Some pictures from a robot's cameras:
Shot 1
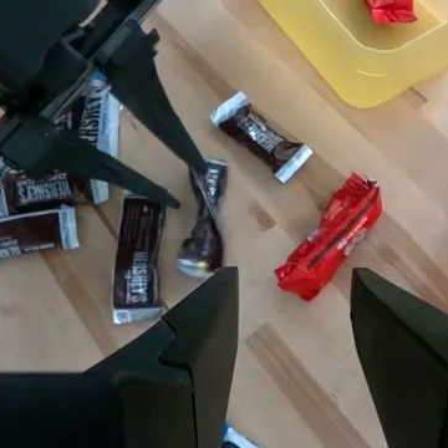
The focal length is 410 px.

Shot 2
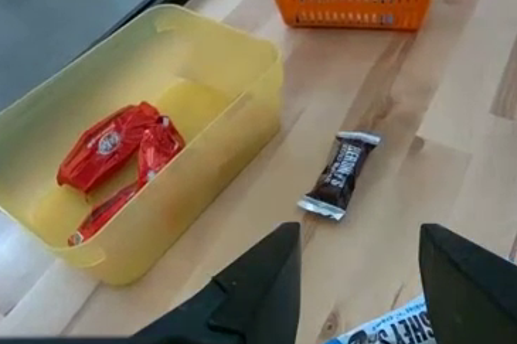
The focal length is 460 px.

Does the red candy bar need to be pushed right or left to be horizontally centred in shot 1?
left
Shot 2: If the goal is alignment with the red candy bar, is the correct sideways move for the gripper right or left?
left
